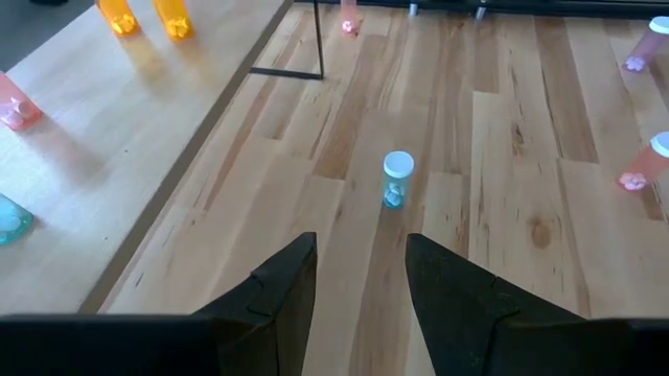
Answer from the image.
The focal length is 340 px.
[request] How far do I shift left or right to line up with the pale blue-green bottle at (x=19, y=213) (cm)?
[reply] Left: 18.4 cm
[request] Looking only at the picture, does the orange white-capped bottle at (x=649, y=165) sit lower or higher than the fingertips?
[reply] Higher
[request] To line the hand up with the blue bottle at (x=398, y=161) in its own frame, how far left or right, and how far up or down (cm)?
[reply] Right: 4.5 cm / down: 2.4 cm
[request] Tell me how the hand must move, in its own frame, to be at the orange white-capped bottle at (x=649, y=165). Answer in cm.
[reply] Right: 28.2 cm / down: 2.9 cm / forward: 20.7 cm
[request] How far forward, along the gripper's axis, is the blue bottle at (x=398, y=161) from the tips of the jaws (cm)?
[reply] Approximately 19.9 cm
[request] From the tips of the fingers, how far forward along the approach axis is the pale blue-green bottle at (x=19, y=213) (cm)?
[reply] Approximately 7.0 cm
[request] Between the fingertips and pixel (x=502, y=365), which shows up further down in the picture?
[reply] Pixel (x=502, y=365)
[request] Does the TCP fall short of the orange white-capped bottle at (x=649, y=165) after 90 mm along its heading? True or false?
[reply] True
